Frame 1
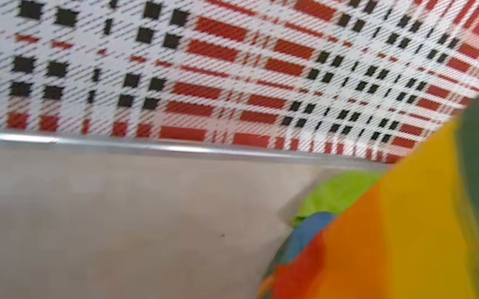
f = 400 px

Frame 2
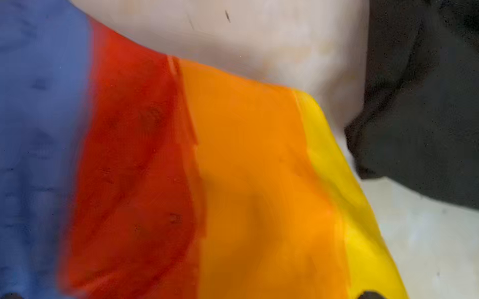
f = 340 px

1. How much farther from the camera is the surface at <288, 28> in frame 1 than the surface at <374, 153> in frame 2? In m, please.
0.383 m
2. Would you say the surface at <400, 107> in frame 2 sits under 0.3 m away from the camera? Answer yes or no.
Yes
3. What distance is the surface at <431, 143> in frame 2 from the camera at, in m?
0.195 m
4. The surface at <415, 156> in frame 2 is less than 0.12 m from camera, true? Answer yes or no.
No
